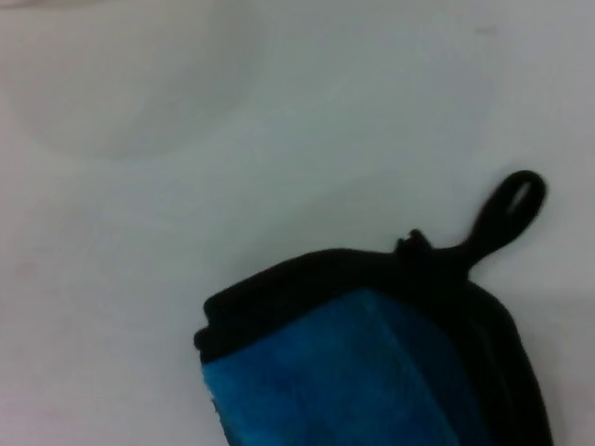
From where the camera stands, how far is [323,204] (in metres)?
0.21

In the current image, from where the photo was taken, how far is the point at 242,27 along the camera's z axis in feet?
0.74

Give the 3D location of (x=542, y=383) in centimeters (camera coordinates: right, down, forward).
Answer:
(7.7, 5.1, 21.0)

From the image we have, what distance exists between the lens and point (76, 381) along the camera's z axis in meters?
0.19

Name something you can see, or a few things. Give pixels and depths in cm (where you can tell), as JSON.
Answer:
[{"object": "tabletop", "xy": [358, 97], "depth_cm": 22.4}, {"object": "rag", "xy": [380, 392]}]

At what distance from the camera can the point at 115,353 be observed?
0.634ft

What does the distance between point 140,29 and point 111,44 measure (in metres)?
0.01

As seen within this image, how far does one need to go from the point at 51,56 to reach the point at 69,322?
8.6 cm

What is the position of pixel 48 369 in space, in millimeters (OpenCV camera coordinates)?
(-70, 41, 190)

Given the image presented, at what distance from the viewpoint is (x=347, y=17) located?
0.23 m

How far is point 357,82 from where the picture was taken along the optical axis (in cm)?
22.5

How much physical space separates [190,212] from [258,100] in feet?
0.14

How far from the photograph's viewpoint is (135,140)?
0.691 feet

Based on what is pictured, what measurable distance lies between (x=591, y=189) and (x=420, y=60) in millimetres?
74

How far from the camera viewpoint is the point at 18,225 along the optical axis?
0.20 m
